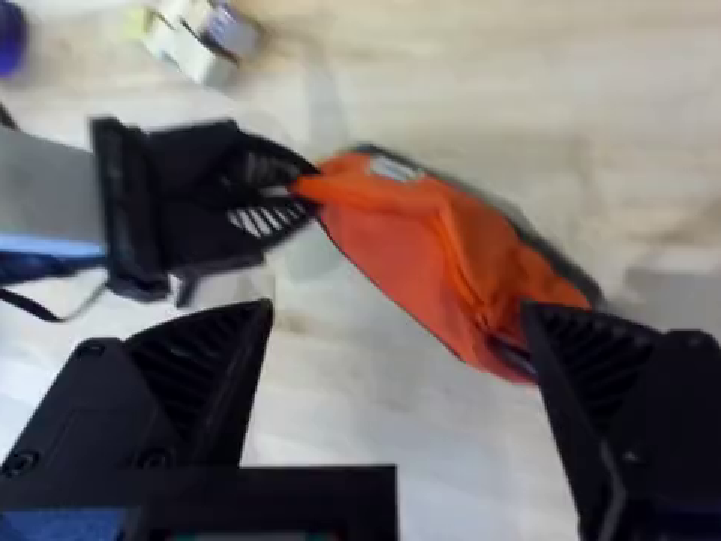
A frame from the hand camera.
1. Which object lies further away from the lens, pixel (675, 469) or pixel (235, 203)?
pixel (235, 203)
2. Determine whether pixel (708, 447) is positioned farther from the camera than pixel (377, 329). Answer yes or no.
no
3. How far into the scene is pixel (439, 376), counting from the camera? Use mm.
roughly 395 mm
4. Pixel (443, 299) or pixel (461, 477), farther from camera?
pixel (461, 477)
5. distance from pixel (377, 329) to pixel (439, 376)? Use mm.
roughly 60 mm
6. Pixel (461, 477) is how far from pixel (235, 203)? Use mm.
roughly 243 mm
